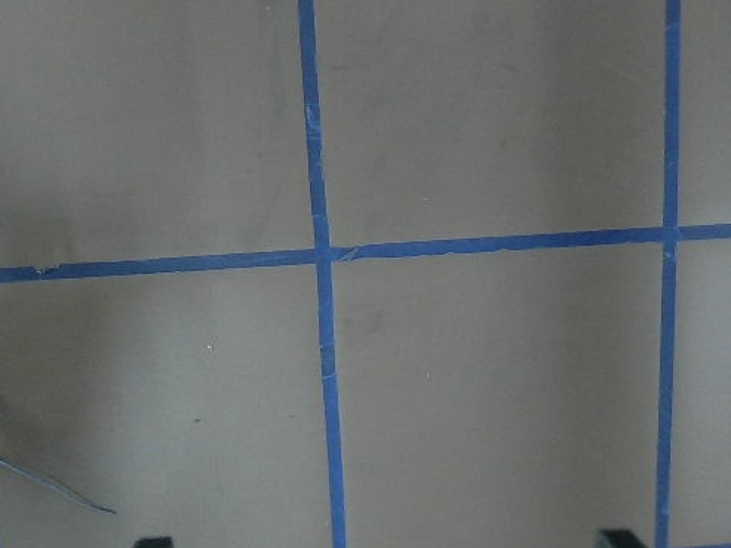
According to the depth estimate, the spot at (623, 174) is 18.7 inches from the camera.
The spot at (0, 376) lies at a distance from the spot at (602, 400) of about 16.4 inches.
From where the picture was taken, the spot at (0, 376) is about 17.8 inches away.
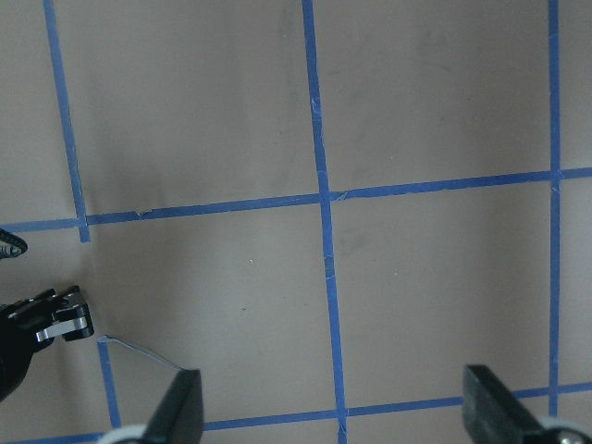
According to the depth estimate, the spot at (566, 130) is 17.0 inches from the camera.
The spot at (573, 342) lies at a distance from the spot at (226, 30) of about 19.2 inches.
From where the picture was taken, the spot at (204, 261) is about 17.4 inches away.
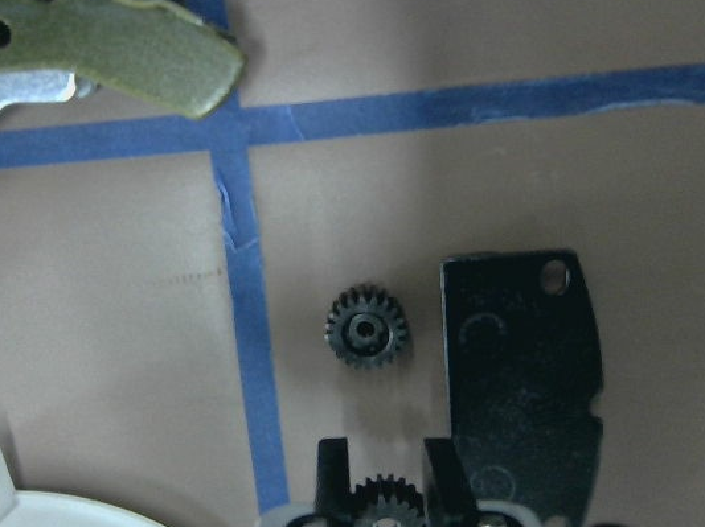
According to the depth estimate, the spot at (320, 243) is 6.6 inches from the camera.
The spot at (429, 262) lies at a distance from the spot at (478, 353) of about 1.1 inches.
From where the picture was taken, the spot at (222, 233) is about 6.6 inches away.
